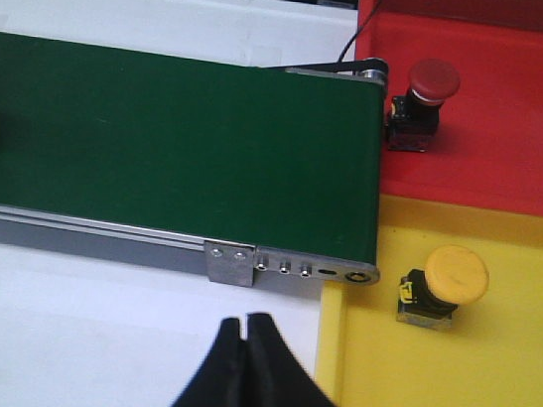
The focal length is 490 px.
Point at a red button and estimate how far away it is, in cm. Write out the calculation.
Position in the image: (434, 78)
Edge pixels: (409, 80), (459, 80)
Apparent size = 459 - 409 = 50 px
Real size ~ 3.6 cm
Distance from the camera = focal length * real size / apparent size = 490 * 3.6 / 50 = 35.3 cm
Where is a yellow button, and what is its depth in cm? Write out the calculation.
Position in the image: (456, 272)
Edge pixels: (425, 274), (487, 274)
Apparent size = 487 - 425 = 62 px
Real size ~ 3.6 cm
Distance from the camera = focal length * real size / apparent size = 490 * 3.6 / 62 = 28.5 cm
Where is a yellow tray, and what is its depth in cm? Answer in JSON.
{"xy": [467, 396], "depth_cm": 33.5}
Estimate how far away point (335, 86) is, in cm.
37.1
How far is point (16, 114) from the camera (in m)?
0.355
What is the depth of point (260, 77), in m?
0.374
